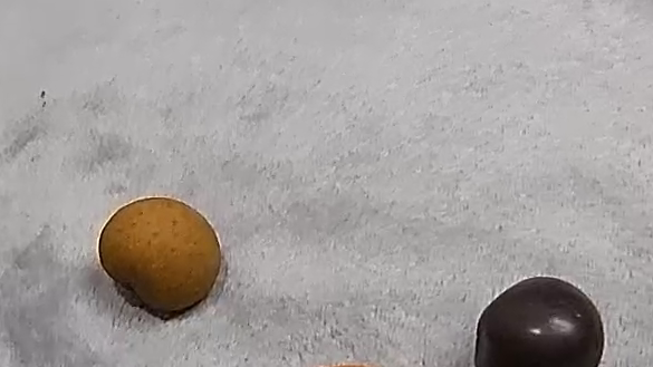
Query: When adding a border on one side to centre the brownish fruit at pixel x=157, y=248, which side is left without a border, left or right?
Result: right
Query: Does a push to the right in the image carry the dark fruit at pixel x=541, y=338 away from or toward the brownish fruit at pixel x=157, y=248?
Result: away from
Query: Suppose two grippers wait at opposite side edges of the image. Which one, right or left, has the longer reach to the dark fruit at pixel x=541, y=338?
Result: left
Query: With scissors working down from the picture's top, which of the dark fruit at pixel x=541, y=338 or the brownish fruit at pixel x=157, y=248 do they reach first?
Result: the brownish fruit
